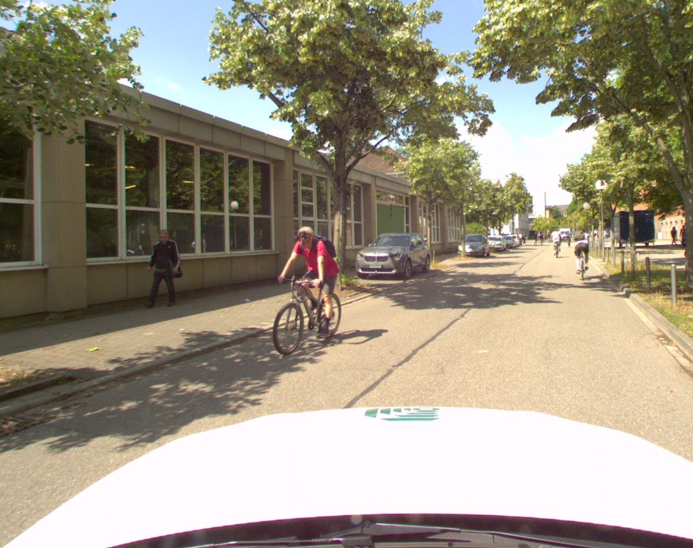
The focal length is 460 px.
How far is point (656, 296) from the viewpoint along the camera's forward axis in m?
9.17

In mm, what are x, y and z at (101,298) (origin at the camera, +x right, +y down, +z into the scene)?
(-5158, 460, 10630)

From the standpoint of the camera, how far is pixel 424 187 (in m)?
20.6

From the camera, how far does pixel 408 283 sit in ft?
50.5

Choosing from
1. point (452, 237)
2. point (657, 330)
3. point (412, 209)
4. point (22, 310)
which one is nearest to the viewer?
point (657, 330)

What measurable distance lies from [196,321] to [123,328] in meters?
1.19

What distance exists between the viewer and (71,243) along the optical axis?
31.5 ft

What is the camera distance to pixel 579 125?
1246cm

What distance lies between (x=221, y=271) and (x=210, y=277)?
45cm

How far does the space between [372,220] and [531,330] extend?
16431 mm

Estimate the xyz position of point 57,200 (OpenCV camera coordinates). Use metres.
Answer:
(-5.42, -1.42, 9.34)

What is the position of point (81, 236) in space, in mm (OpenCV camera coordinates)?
(-5174, -782, 9760)

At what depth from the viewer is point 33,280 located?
30.8 feet

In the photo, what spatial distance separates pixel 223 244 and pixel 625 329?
39.2ft

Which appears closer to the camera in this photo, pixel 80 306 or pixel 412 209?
pixel 80 306

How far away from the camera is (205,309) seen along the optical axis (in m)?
10.5

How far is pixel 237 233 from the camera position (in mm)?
17350

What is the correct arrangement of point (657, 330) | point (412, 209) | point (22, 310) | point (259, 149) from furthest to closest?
point (412, 209) > point (259, 149) > point (22, 310) > point (657, 330)

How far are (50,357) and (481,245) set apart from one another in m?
27.2

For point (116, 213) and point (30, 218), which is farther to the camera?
point (116, 213)

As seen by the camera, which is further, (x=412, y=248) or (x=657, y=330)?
(x=412, y=248)

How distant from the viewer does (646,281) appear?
11878 millimetres

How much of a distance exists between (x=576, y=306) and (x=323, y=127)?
6.63 meters
